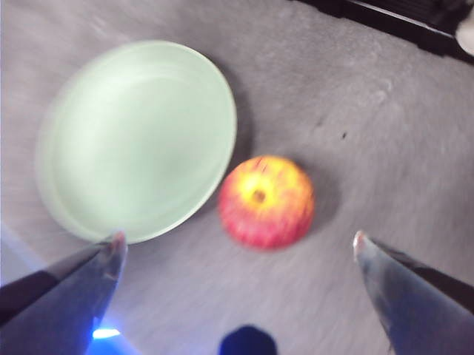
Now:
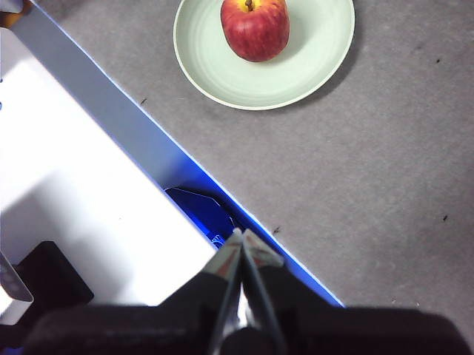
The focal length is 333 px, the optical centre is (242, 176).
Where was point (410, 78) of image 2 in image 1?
[315, 164]
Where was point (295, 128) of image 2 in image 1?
[195, 247]
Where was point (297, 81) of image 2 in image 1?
[187, 190]
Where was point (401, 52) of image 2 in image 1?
[299, 134]
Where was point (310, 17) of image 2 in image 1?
[193, 111]
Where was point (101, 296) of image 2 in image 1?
out of view
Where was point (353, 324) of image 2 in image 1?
on the gripper
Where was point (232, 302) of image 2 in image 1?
on the gripper
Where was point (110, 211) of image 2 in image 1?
out of view
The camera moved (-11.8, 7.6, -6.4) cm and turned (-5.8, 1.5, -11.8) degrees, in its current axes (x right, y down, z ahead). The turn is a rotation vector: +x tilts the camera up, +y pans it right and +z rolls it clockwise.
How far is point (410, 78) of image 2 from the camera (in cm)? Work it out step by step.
Match in image 1: (315, 164)
Lens distortion: small
Without the rotation = (315, 164) rotated by (5.8, -1.5, 11.8) degrees = (311, 145)
Shift in x = 311 - 410 = -99 px
Pixels from centre = 311 - 242 = 69 px
Depth = (focal length * move right - pixels from centre * move ahead) / shift = (333 * (-11.8) - 69 * (-6.4)) / (-99) = (-3929.4 - (-441.6)) / (-99) = -3487.8 / (-99) = 35.2 cm
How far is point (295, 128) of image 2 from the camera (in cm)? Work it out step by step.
Match in image 1: (195, 247)
Lens distortion: small
Without the rotation = (195, 247) rotated by (5.8, -1.5, 11.8) degrees = (177, 201)
Shift in x = 177 - 295 = -118 px
Pixels from centre = 177 - 242 = -65 px
Depth = (focal length * move right - pixels from centre * move ahead) / shift = (333 * (-11.8) - (-65) * (-6.4)) / (-118) = (-3929.4 - 416) / (-118) = -4345.4 / (-118) = 36.8 cm
